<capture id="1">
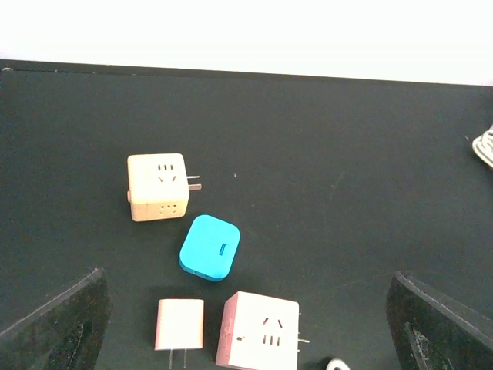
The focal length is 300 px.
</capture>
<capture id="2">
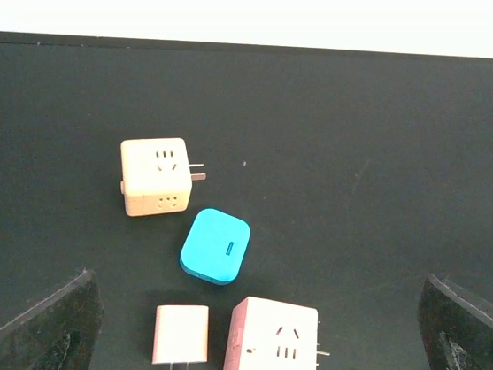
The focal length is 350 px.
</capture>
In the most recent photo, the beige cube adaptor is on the left.
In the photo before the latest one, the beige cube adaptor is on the left.
